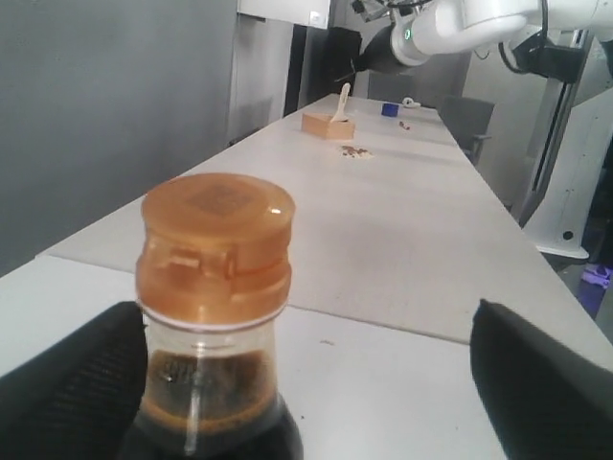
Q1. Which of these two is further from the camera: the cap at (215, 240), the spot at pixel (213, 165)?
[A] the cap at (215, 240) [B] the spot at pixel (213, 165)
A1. [B]

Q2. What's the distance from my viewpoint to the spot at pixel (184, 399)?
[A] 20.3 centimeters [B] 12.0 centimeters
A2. [B]

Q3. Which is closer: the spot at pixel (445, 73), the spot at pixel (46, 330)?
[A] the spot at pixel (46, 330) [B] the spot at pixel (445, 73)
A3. [A]

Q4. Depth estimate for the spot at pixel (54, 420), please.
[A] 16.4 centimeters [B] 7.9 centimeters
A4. [B]

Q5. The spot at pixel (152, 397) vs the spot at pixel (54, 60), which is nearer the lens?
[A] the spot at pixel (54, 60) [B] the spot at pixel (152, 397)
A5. [B]

